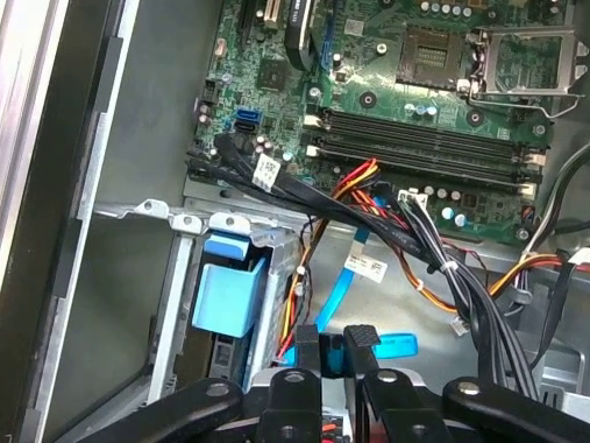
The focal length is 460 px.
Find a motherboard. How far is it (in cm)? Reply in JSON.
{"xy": [395, 29], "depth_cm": 33.3}
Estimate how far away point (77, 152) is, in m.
0.185
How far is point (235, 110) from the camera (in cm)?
34.0
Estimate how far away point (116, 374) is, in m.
0.282
